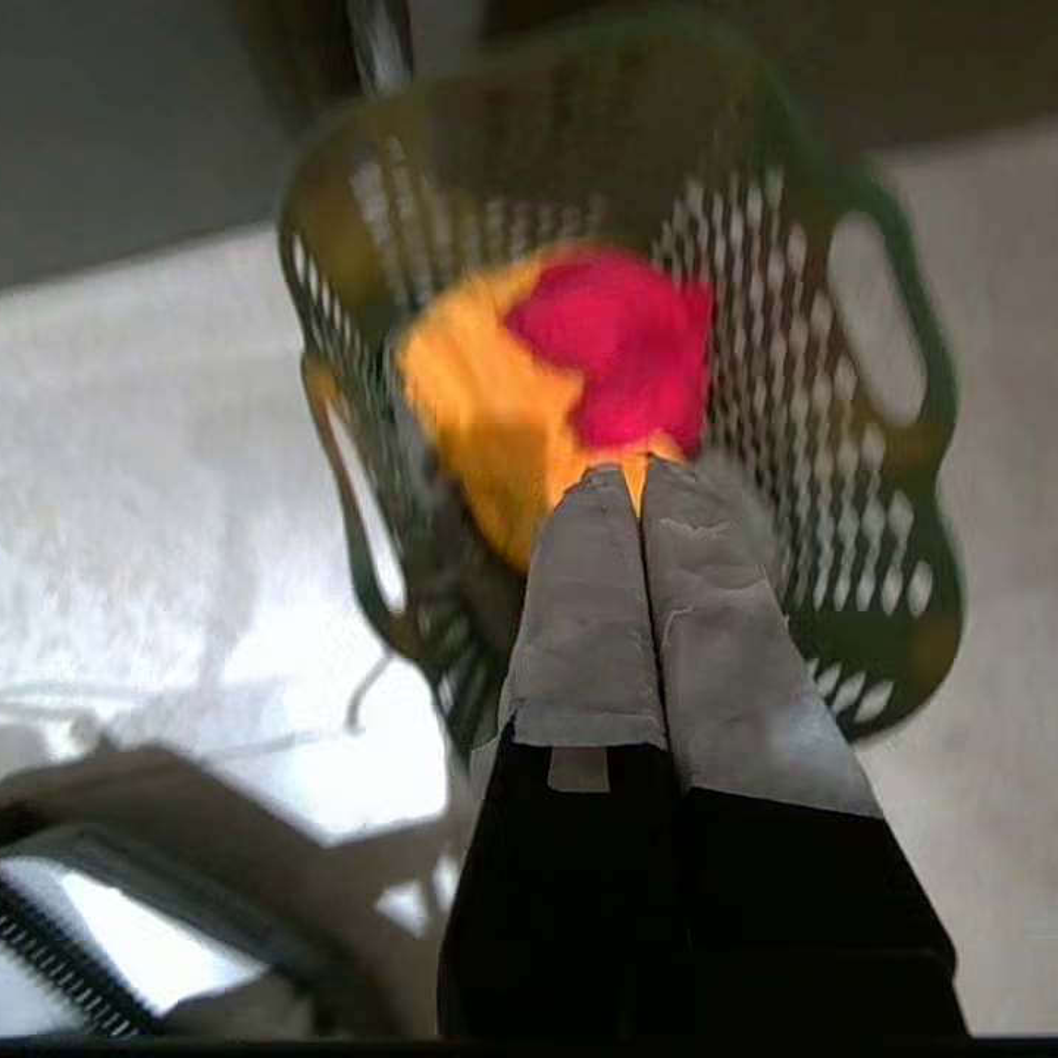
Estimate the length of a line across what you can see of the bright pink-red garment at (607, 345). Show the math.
Real span ≈ 13.2 cm
Edges: (600, 446), (614, 251)
Span in pixels = √((614 − 600)² + (446 − 251)²) = 196 px
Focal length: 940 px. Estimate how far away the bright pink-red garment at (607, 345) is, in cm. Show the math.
Distance from the camera = focal length × real span / span in pixels = 940 × 13.2 / 196 = 63.3 cm
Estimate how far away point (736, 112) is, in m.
0.522
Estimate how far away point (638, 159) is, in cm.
58.9
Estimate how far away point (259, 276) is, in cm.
76.1
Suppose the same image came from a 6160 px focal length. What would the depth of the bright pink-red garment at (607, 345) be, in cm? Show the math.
Distance from the camera = focal length × real span / span in pixels = 6160 × 13.2 / 196 = 414.9 cm
